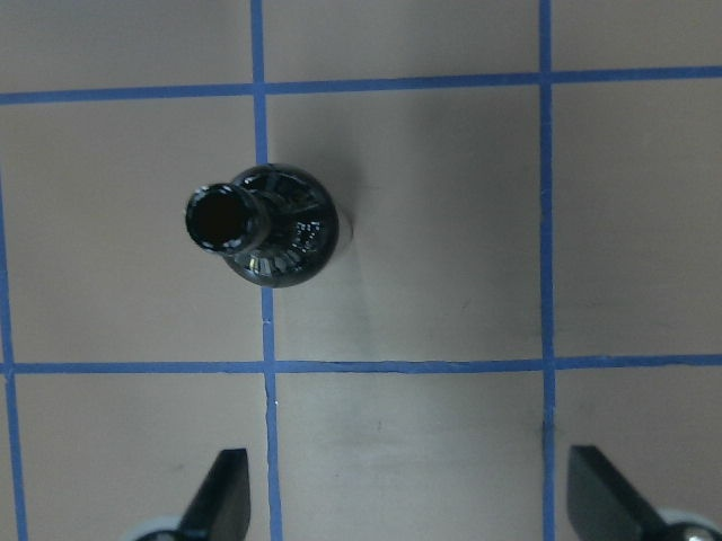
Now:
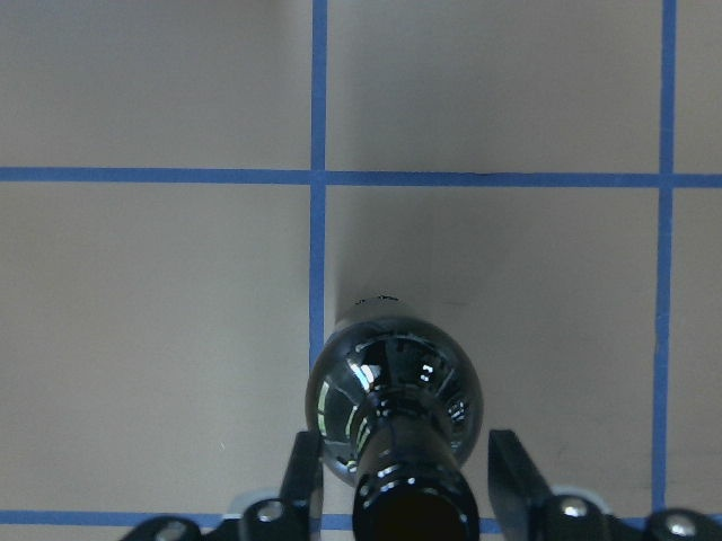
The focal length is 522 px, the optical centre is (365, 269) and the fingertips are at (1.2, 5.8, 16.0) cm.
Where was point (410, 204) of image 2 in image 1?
[334, 107]
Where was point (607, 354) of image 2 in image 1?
[501, 225]
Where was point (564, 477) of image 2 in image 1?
[467, 328]
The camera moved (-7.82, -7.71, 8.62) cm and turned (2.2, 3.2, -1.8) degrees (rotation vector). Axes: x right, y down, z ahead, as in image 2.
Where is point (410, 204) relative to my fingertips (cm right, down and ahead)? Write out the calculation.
Same point in image 1: (334, 107)
Lens distortion: small
With the camera's turn undone = (334, 107) rotated by (-2.2, -3.2, 1.8) degrees = (310, 127)
Shift in x = 310 − 410 = -100 px
Pixels from centre = 310 − 365 = -55 px
Depth = (focal length × move right − pixels from centre × move ahead) ÷ shift = (522 × (-7.82) − (-55) × 8.62) ÷ (-100) = (-4082.04 − (-474.1)) ÷ (-100) = -3607.94 ÷ (-100) = 36.1 cm
Right of the camera = (x − centre x) × depth ÷ focal length = (410 − 365) × 36.1 ÷ 522 = 3.1 cm
Down from the camera = (y − centre y) × depth ÷ focal length = (204 − 269) × 36.1 ÷ 522 = -4.5 cm
Offset = (right, down, depth) − fingertips = (3.1, -4.5, 36.1) − (1.2, 5.8, 16.0) = (1.9, -10.3, 20.1) cm
Is that point where the fingertips would close? no
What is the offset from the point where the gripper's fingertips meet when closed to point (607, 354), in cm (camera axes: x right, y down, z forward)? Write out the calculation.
Same point in image 1: (501, 225)
Lens distortion: small
With the camera's turn undone = (501, 225) rotated by (-2.2, -3.2, 1.8) degrees = (471, 249)
Shift in x = 471 − 607 = -136 px
Pixels from centre = 471 − 365 = 106 px
Depth = (focal length × move right − pixels from centre × move ahead) ÷ shift = (522 × (-7.82) − 106 × 8.62) ÷ (-136) = (-4082.04 − 913.72) ÷ (-136) = -4995.76 ÷ (-136) = 36.7 cm
Right of the camera = (x − centre x) × depth ÷ focal length = (607 − 365) × 36.7 ÷ 522 = 17.0 cm
Down from the camera = (y − centre y) × depth ÷ focal length = (354 − 269) × 36.7 ÷ 522 = 6.0 cm
Offset = (right, down, depth) − fingertips = (17.0, 6.0, 36.7) − (1.2, 5.8, 16.0) = (15.8, 0.2, 20.7) cm
Is that point where the fingertips would close? no
